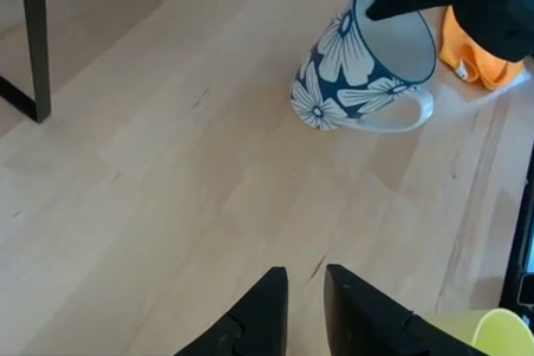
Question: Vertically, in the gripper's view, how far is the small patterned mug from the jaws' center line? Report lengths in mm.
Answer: 66 up

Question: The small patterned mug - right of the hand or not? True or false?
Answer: True.

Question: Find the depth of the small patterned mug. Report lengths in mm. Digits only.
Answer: 273

